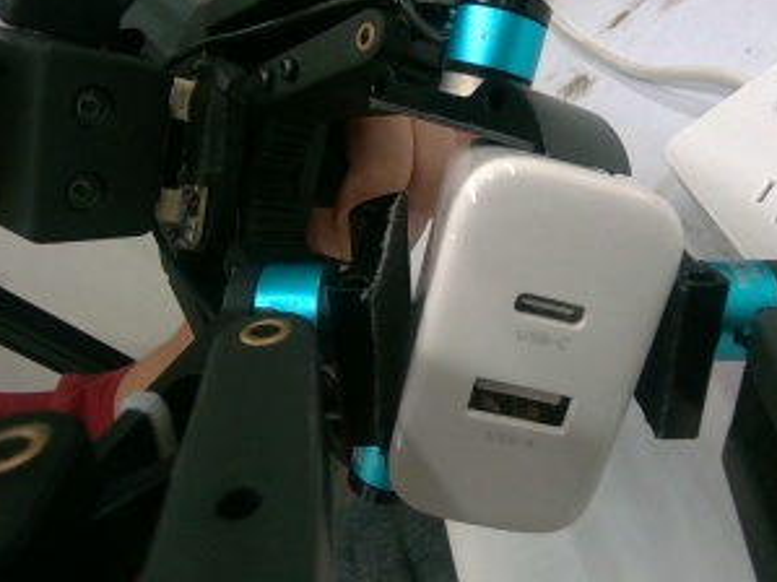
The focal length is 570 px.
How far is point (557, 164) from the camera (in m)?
0.084
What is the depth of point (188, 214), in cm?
14.4
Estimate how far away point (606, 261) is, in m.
0.077
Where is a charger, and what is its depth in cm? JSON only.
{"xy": [534, 349], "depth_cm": 8.0}
